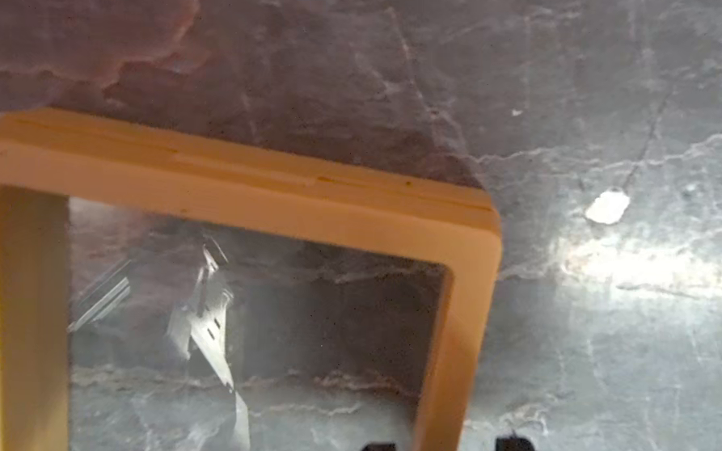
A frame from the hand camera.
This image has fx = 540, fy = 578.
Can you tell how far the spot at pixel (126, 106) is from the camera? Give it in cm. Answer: roughly 11.0 cm
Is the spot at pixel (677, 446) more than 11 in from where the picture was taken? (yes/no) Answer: no
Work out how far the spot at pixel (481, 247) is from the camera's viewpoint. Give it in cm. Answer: roughly 8.7 cm
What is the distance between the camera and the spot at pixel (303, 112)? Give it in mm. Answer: roughly 105 mm
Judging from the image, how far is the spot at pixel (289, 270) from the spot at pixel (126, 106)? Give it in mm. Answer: roughly 43 mm
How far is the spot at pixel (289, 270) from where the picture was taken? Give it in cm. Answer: roughly 11.8 cm
